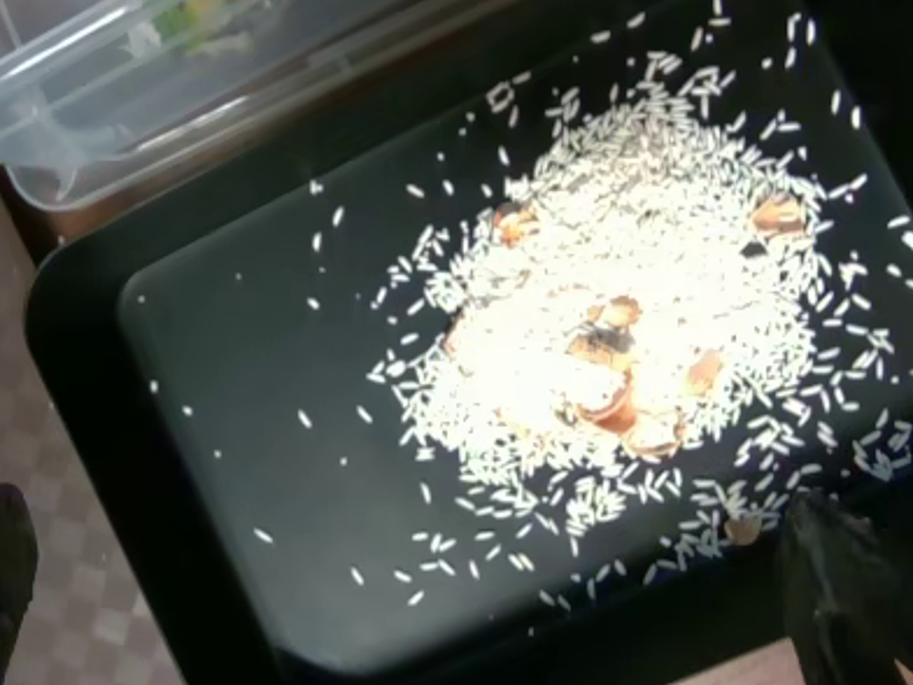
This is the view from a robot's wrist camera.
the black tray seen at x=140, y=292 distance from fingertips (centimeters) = 19.2
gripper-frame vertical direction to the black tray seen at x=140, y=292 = down
